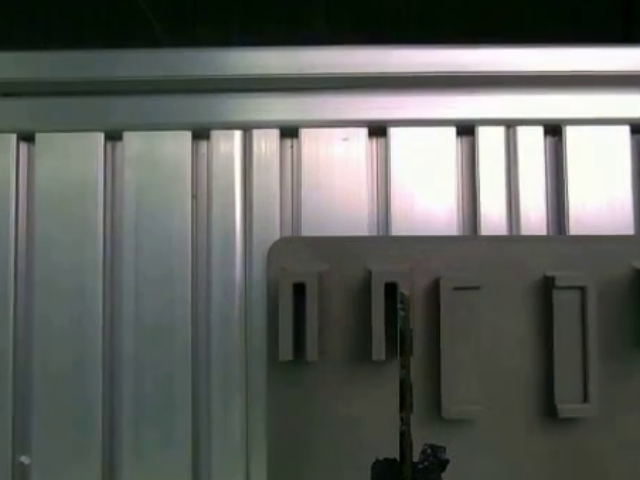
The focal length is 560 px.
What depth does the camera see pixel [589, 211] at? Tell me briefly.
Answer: Pixel [589, 211] sits about 24.0 centimeters away.
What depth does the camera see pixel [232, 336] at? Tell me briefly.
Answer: Pixel [232, 336] sits about 24.9 centimeters away.
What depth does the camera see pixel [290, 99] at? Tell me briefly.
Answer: Pixel [290, 99] sits about 25.3 centimeters away.
